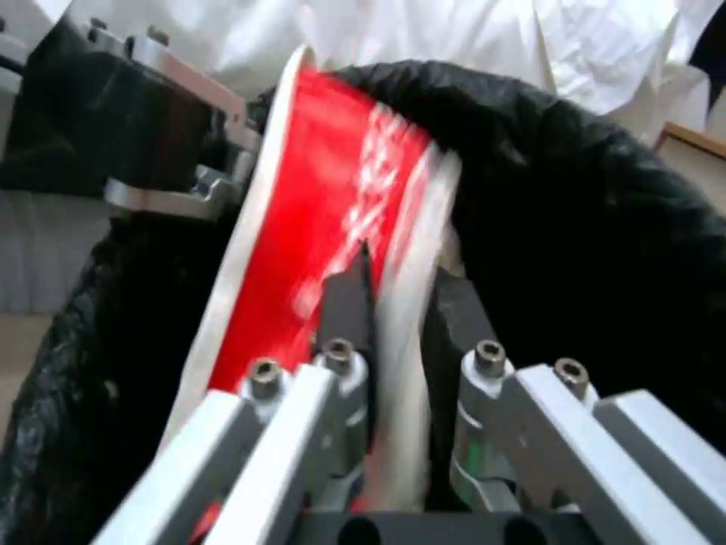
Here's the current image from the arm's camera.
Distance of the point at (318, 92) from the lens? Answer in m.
0.162 metres or so.
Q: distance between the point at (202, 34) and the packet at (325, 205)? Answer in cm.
Approximately 33.4 centimetres.
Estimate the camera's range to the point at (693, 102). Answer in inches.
33.5 inches from the camera.
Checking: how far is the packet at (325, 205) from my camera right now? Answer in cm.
The camera is 14.8 centimetres from the packet at (325, 205).
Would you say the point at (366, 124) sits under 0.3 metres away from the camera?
yep
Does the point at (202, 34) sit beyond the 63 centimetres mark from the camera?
nope
